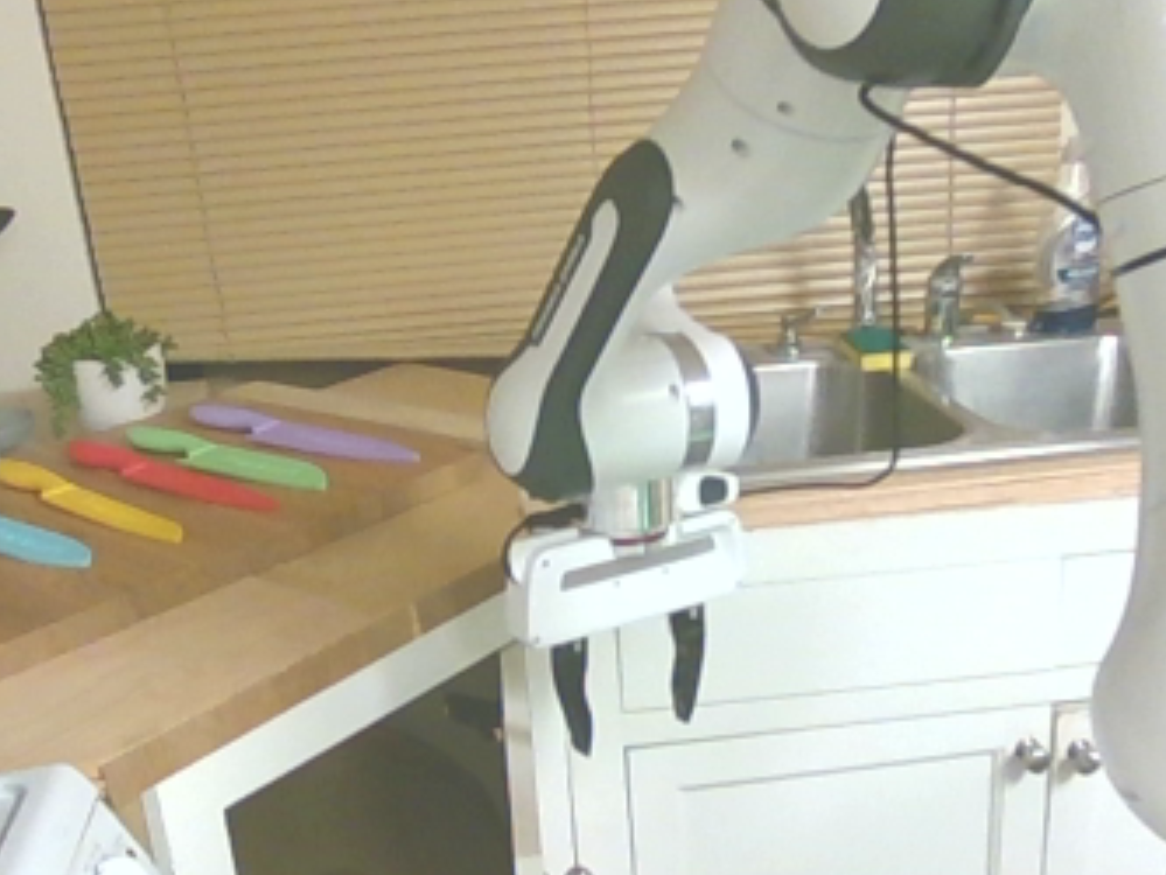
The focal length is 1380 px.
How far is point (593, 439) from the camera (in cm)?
85.6
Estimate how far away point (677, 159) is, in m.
0.731
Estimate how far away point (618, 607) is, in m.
1.026
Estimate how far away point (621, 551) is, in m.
1.020
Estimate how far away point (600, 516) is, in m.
0.994
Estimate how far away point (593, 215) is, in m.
0.776
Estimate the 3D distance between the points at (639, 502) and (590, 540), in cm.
4.6
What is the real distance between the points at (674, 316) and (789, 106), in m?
0.258
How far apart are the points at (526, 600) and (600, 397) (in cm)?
19.3
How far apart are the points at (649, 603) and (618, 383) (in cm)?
23.1
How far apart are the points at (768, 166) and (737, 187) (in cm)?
2.0
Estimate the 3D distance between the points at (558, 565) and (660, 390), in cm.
17.5
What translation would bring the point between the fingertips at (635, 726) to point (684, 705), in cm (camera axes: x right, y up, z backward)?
3.9, 1.6, -0.8
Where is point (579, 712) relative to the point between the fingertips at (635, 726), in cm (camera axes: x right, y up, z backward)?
-4.4, 1.6, 3.9
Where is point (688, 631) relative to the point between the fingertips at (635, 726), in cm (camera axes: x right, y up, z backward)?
4.0, 7.4, 0.7
